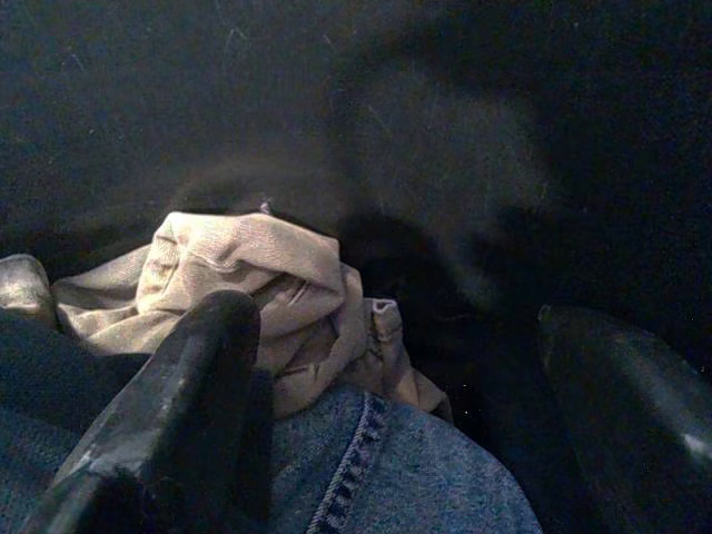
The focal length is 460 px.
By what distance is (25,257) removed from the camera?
0.518 ft

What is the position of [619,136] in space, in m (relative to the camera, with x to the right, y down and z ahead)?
(0.059, -0.030, 0.103)

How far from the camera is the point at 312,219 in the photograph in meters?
0.148

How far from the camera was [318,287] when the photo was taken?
0.475 ft

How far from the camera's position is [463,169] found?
123 mm

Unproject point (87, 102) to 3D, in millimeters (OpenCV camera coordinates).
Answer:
(-75, -45, 124)

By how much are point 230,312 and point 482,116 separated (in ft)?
0.245

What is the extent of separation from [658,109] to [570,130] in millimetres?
20

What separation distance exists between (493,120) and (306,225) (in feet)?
0.220

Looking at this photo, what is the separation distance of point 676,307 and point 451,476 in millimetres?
80

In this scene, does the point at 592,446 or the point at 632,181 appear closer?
the point at 592,446

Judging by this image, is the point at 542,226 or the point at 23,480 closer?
the point at 23,480

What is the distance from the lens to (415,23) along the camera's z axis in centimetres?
10.0

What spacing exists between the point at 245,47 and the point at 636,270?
0.368ft

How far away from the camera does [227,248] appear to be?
135 millimetres

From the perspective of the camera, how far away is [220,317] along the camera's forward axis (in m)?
0.088

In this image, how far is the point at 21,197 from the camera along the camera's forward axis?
0.495ft

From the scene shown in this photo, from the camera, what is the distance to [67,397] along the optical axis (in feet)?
0.303

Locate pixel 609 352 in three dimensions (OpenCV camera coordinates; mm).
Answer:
(42, 15, 76)

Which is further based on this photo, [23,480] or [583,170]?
[583,170]

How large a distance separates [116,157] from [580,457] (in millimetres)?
145
